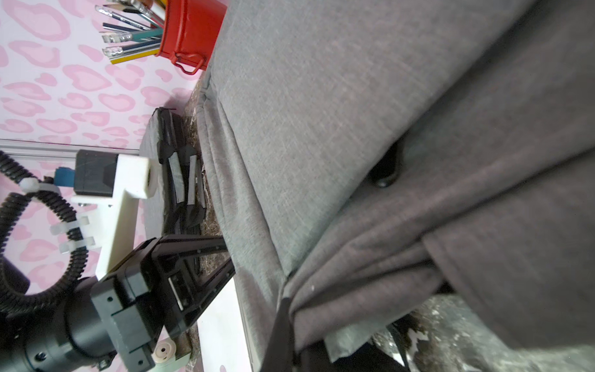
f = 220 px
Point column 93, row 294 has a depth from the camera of 14 cm.
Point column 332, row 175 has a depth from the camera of 8 cm.
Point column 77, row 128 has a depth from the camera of 57 cm.
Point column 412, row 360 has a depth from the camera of 18 cm.
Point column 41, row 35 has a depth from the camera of 37 cm.
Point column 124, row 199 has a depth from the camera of 16 cm.
